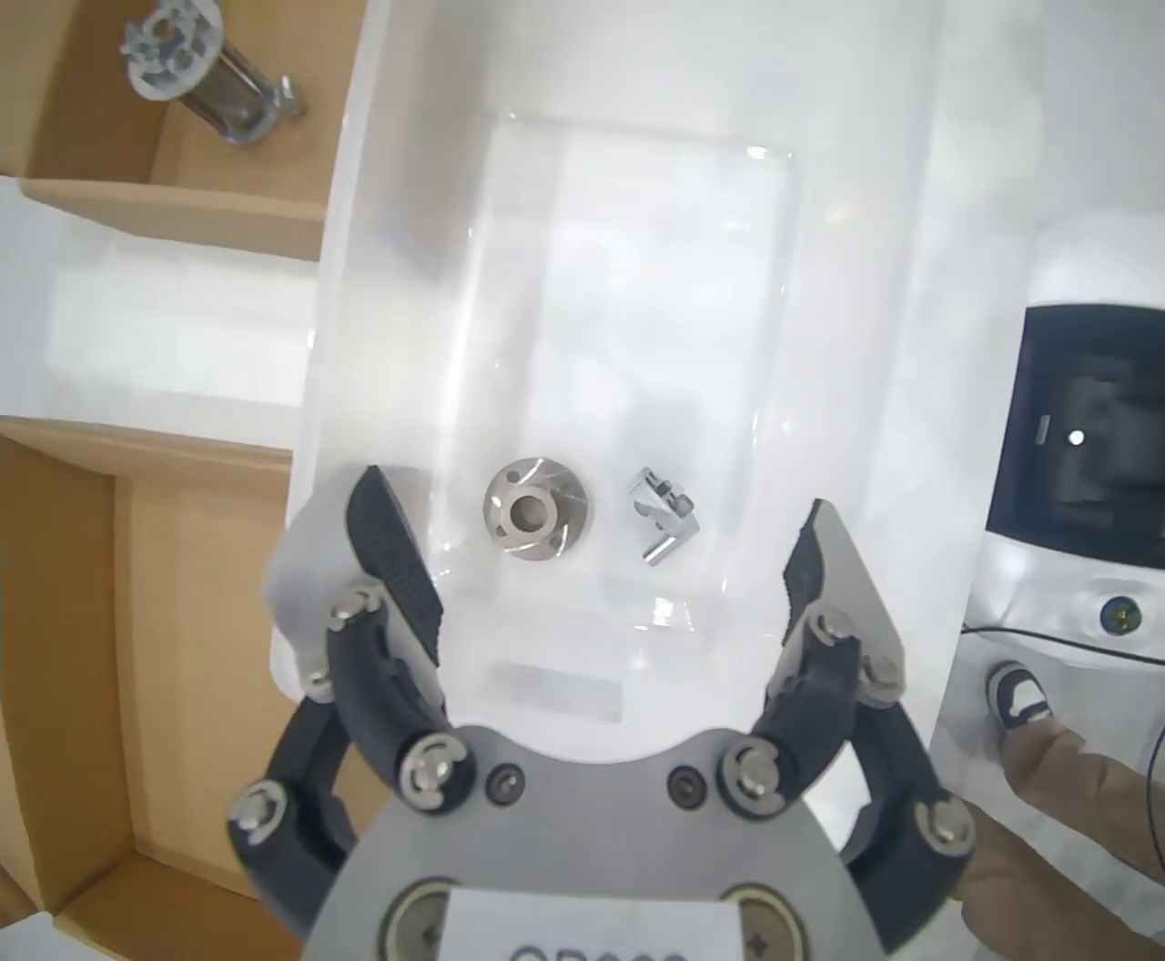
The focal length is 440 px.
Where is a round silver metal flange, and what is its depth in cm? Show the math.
Position in the image: (535, 505)
Edges: (483, 509), (587, 509)
Apparent span = 587 - 483 = 104 px
Physical span ~ 5.6 cm
Distance = focal length * physical span / apparent span = 440 * 5.6 / 104 = 23.7 cm
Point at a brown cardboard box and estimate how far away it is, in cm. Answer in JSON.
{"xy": [143, 705], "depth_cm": 26.2}
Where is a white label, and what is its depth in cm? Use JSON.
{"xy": [487, 925], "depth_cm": 4.8}
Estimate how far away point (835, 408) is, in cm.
22.9
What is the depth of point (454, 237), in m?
0.232
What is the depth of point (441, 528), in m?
0.248
